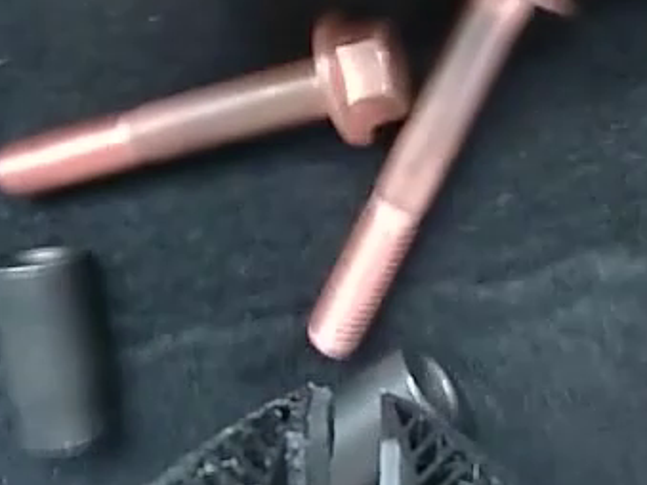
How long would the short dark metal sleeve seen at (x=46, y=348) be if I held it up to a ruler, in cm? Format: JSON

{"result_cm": 3.9}

